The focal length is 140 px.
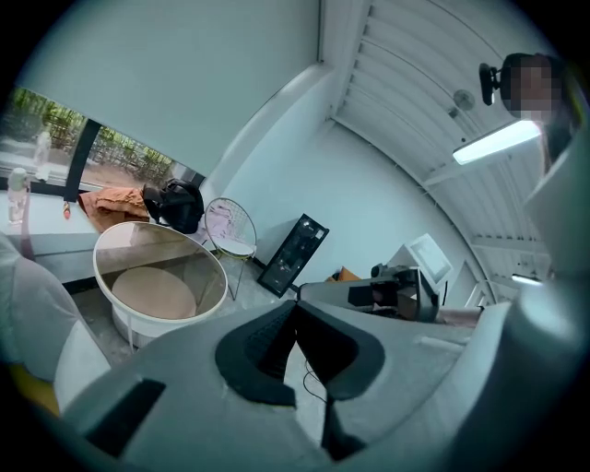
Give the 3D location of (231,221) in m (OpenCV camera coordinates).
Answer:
(-0.508, -0.079, 1.054)

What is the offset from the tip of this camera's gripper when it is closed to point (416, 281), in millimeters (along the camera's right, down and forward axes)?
(122, 1, 8)

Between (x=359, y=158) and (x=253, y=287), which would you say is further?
(x=359, y=158)

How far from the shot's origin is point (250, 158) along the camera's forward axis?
1.093 metres

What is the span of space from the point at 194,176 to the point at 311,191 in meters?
1.546

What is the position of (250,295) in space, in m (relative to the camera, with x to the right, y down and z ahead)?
(-0.498, 0.705, 1.415)

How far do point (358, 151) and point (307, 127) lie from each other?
973mm

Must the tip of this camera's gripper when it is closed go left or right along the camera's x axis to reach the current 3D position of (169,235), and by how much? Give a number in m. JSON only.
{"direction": "left", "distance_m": 0.809}

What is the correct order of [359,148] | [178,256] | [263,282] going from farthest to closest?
[359,148] > [263,282] > [178,256]

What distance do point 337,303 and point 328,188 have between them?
2.136 metres

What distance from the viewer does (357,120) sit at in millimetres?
1890

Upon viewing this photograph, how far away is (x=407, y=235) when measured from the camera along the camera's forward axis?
205.8 cm

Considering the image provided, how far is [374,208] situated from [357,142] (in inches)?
46.40

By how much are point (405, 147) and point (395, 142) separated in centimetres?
17.1

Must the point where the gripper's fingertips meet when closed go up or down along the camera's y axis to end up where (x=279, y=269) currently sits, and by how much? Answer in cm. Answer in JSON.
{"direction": "down", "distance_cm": 44.7}

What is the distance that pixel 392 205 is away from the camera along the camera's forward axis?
2.046 m

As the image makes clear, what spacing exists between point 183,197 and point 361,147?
2.548 m

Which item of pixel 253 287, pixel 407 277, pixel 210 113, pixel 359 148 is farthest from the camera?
pixel 359 148

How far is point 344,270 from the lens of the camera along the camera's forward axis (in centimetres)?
196.0

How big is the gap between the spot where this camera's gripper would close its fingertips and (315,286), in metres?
0.033

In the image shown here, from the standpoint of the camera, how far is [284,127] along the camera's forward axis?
3.933ft

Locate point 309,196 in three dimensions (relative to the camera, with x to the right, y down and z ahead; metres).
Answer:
(0.210, -0.532, 2.085)

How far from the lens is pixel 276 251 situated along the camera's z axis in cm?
213.2

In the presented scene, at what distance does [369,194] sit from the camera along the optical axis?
2055 millimetres

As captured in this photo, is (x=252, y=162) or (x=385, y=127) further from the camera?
(x=385, y=127)

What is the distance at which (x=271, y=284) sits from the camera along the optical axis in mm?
1794

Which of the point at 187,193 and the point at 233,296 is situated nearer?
the point at 187,193
